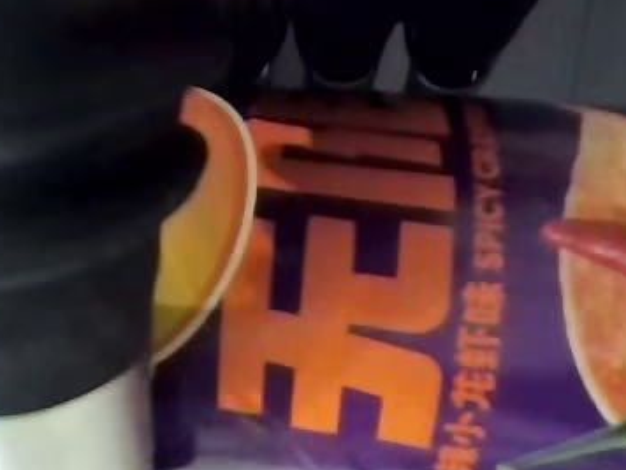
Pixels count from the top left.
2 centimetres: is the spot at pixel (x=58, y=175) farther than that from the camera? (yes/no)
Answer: Yes.
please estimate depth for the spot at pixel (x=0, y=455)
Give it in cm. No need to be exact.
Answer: 6 centimetres.
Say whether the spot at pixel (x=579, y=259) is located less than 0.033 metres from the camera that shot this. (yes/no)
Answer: No.
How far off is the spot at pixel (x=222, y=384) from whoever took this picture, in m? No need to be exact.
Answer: 0.08 metres.
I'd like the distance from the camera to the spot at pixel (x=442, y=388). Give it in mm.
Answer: 77 millimetres.
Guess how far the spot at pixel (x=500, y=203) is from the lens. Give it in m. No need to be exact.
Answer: 0.08 metres.
